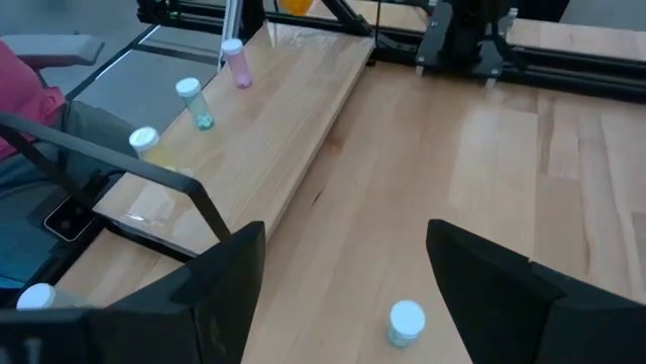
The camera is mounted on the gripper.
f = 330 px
Relative to the gripper in the camera image, which side does the pink bottle near (232, 44) occupy, right or left? Answer: left
Which side of the frame should the arm head for if it wants to avoid the yellowish bottle near (153, 153): right or left? Answer: right
Turn the image a quarter turn anticlockwise: which of the pink bottle near (232, 44) or the yellowish bottle near (153, 153) is then nearer the right-hand edge? Answer: the yellowish bottle
In a 180-degree rotated copy of this photo, is the gripper to the left of the pink bottle near (232, 44)? Answer: yes
Would a gripper nudging the yellowish bottle near (153, 153) straight to the image's vertical midline push it left or right? Answer: right
